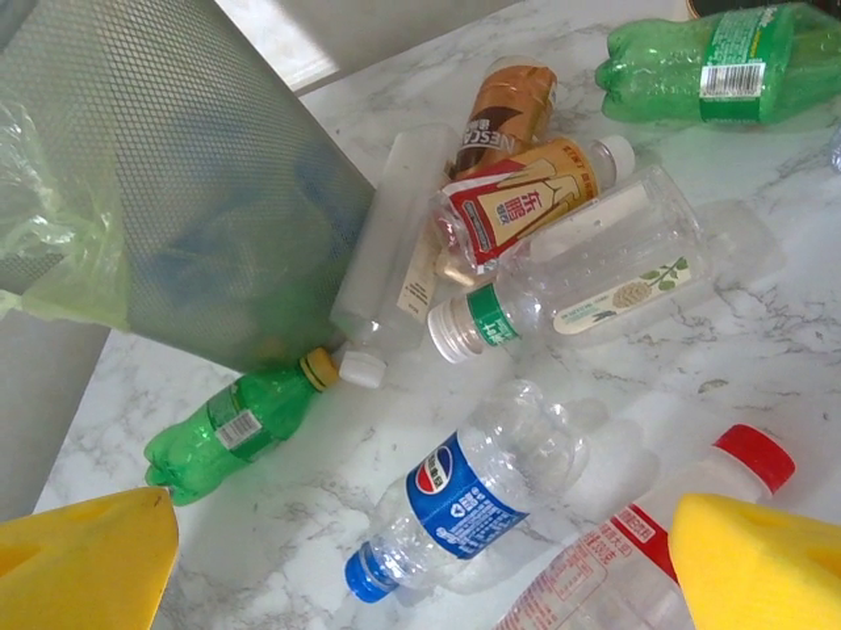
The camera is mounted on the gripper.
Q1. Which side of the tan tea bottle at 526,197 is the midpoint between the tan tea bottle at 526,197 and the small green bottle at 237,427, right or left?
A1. Left

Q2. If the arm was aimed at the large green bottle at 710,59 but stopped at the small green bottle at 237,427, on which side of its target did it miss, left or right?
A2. Left

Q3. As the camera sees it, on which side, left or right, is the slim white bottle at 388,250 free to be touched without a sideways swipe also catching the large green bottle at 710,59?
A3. Left

